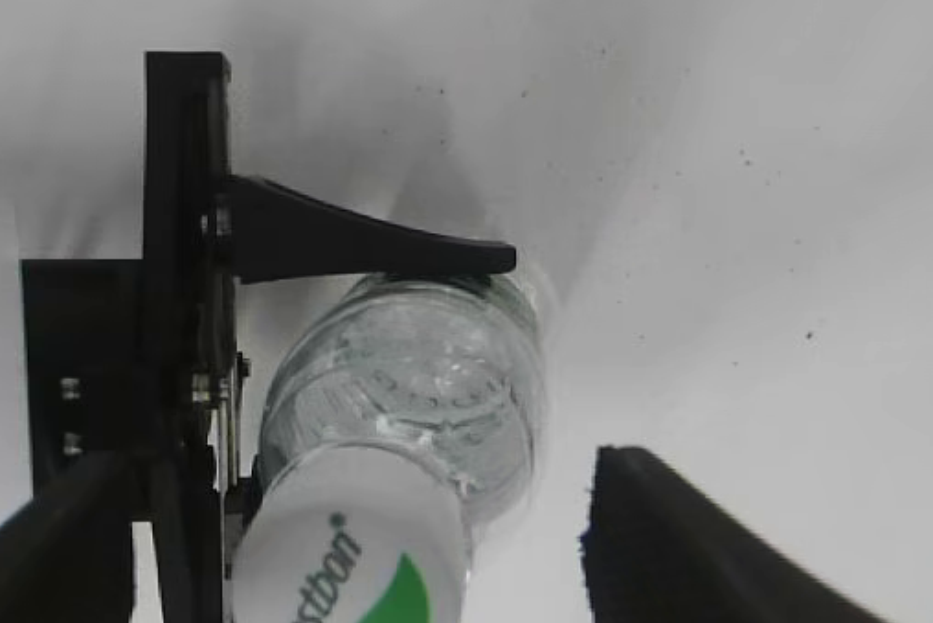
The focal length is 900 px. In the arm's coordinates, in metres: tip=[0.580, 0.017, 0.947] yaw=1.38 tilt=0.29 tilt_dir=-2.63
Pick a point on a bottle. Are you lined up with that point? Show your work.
Bottle: at (414, 379)
Where the gripper would land: (363, 517)
Error right in the picture: about 0.000 m
Error up in the picture: about 0.005 m
Picture right, in the arm's axes = (cos(yaw), sin(yaw)) = (cos(1.38), sin(1.38)) = (0.190, 0.982)
Picture up, in the arm's axes = (-sin(yaw), cos(yaw)) = (-0.982, 0.190)
Move = error right * picture right + error up * picture up = 0.000 * (0.190, 0.982) + 0.005 * (-0.982, 0.190) = (-0.005, 0.001) m
Goal = tip + move = (0.580, 0.017) + (-0.005, 0.001) = (0.575, 0.018) m
Length of the move = sqrt((-0.005)^2 + 0.001^2) = 0.005 m
Lined up (within 0.02 m)? 0.005 < 0.02, so yes
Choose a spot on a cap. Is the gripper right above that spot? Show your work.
Cap: at (353, 603)
Where the gripper would land: (363, 517)
Error right in the picture: about 0.000 m
Error up in the picture: about -0.009 m
Picture right, in the arm's axes = (cos(yaw), sin(yaw)) = (cos(1.38), sin(1.38)) = (0.190, 0.982)
Picture up, in the arm's axes = (-sin(yaw), cos(yaw)) = (-0.982, 0.190)
Move = error right * picture right + error up * picture up = 0.000 * (0.190, 0.982) + (-0.009) * (-0.982, 0.190) = (0.009, -0.002) m
Goal = tip + move = (0.580, 0.017) + (0.009, -0.002) = (0.589, 0.015) m
Length of the move = sqrt(0.009^2 + (-0.002)^2) = 0.009 m
Lined up (within 0.02 m)? 0.009 < 0.02, so yes
